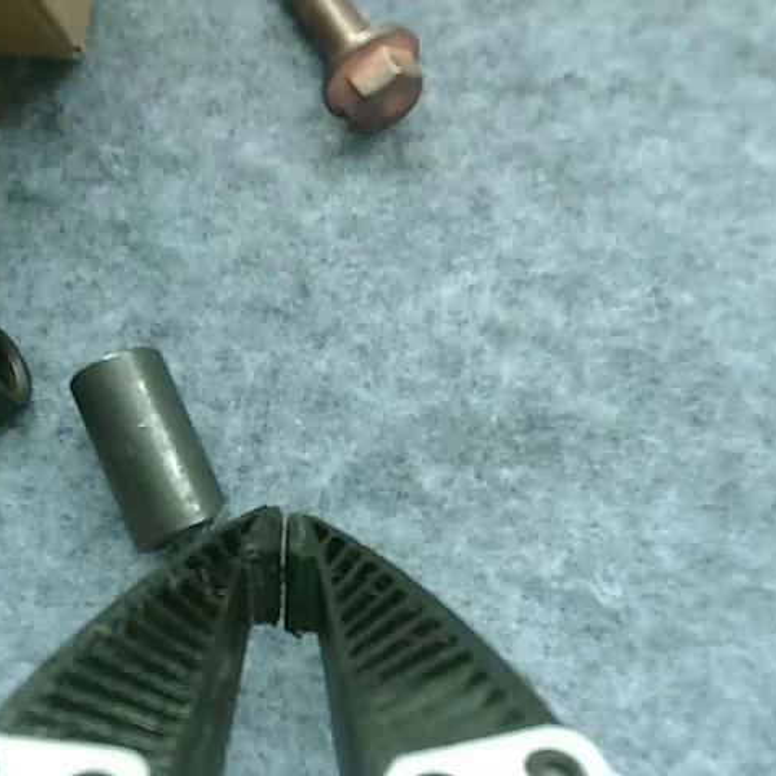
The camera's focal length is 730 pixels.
Query: The lone sleeve seen at x=144, y=448 width?
Result: roughly 1.7 centimeters
Query: how long is the thing, the lone sleeve seen at x=144, y=448
Result: Looks like 3.5 centimeters.
Query: Report the depth value at the lone sleeve seen at x=144, y=448.
Result: Its depth is about 12.9 centimeters.
